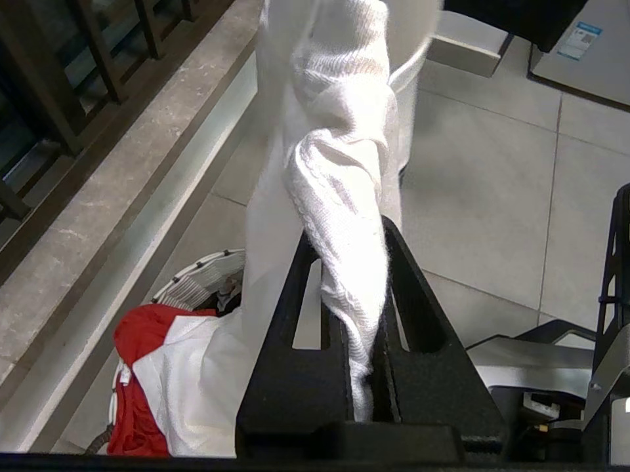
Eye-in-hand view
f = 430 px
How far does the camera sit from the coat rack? Not in the image.
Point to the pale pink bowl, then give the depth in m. No pale pink bowl in view.
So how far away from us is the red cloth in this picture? ~0.504 m.
